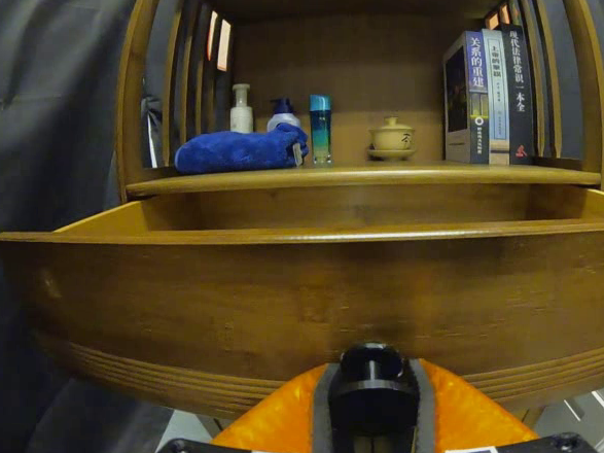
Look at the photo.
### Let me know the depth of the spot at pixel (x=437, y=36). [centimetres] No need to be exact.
58

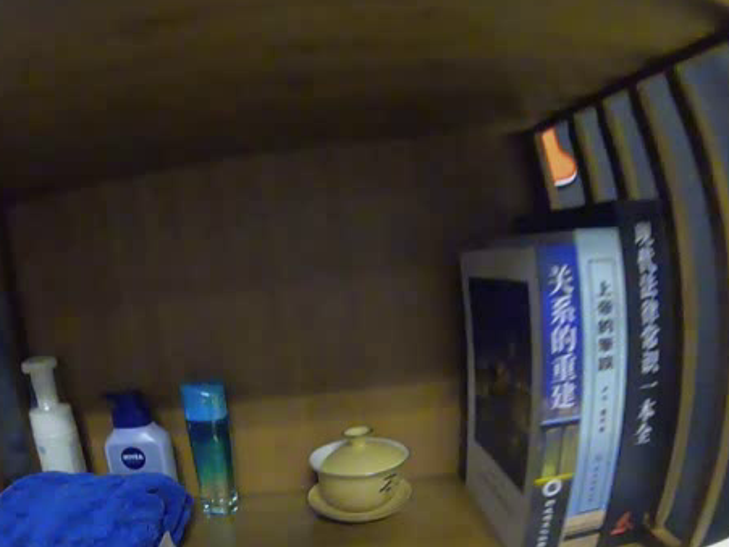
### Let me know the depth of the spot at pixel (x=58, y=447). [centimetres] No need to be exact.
45

